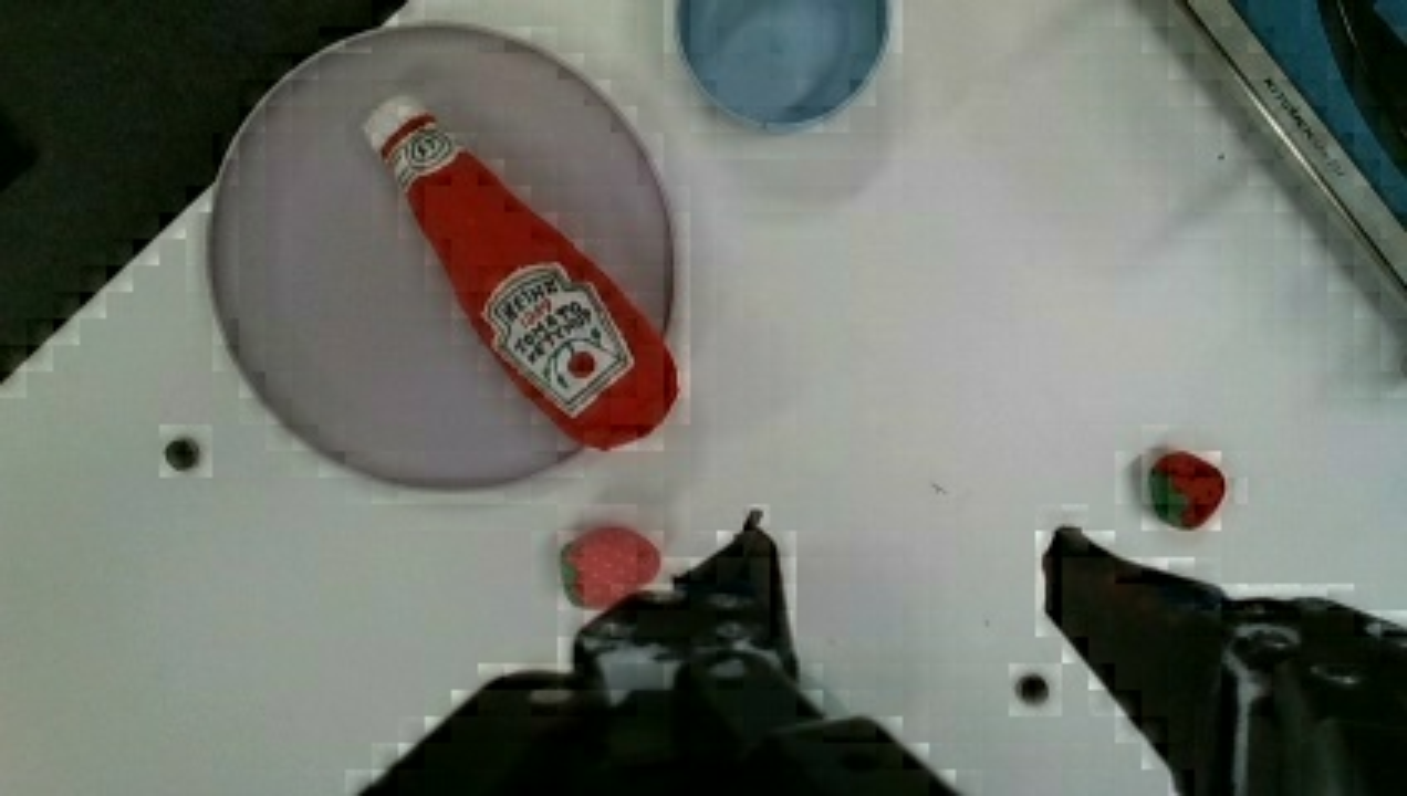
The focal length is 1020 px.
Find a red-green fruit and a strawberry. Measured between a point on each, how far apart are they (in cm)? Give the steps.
Red-green fruit: at (1186, 489), depth ≈ 55.9 cm
Strawberry: at (608, 565), depth ≈ 54.3 cm
Gap across the image ≈ 31.5 cm
Depth gap = 55.9 - 54.3 = 1.6 cm
Distance = √(gap across the image² + depth gap²) = √(31.5² + 1.6²) = 31.5 cm
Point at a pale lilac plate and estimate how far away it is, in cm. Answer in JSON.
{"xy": [316, 333], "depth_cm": 53.8}
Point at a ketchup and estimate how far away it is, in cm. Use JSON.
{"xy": [532, 306], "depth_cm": 47.2}
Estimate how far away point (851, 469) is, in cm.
55.8
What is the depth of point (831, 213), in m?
0.559
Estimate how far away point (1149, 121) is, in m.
0.565
